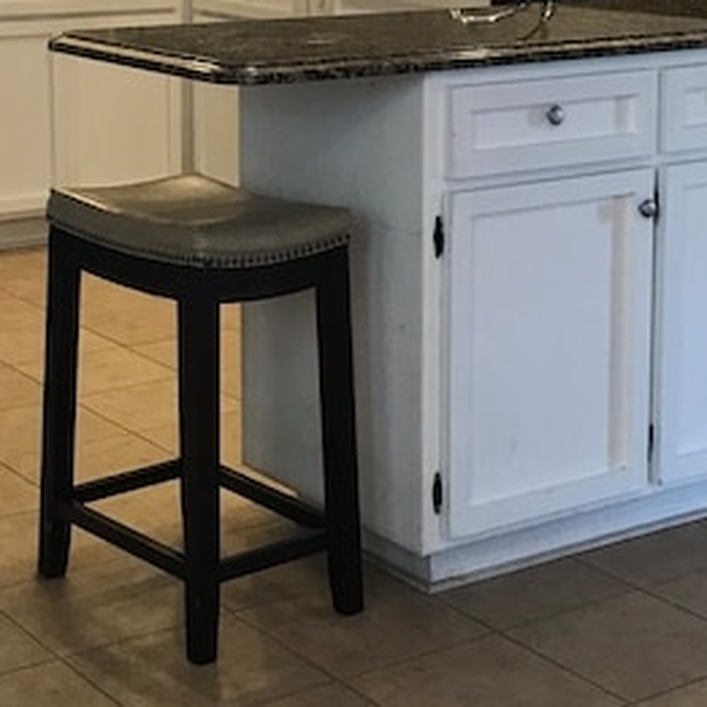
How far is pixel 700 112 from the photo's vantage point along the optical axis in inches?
127

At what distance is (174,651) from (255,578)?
314 mm

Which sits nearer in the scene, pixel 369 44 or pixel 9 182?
pixel 369 44

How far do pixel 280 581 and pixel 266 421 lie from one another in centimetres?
31

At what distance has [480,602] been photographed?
312cm

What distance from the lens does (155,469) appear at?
3231 mm

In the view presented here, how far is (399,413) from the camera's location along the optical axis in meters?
3.05

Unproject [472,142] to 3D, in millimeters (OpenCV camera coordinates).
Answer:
(186, -329, 2937)

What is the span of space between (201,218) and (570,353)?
0.69 m

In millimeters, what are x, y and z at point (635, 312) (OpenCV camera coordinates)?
(477, -69, 3215)

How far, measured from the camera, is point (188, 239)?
2771 mm

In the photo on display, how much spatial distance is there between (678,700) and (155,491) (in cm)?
120

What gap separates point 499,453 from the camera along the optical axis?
311cm

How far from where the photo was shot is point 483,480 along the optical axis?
10.2 ft

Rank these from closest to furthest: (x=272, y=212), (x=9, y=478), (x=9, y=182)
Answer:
(x=272, y=212) < (x=9, y=478) < (x=9, y=182)

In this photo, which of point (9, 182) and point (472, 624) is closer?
point (472, 624)

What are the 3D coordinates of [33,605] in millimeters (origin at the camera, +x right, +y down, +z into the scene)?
(-514, 403, 3101)

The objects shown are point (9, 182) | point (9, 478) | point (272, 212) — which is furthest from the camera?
point (9, 182)

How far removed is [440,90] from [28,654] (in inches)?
41.6

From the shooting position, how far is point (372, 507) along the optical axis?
3.16m

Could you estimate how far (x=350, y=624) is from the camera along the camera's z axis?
302 cm

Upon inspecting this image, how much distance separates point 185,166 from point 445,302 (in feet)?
9.89

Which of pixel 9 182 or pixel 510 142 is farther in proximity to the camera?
pixel 9 182
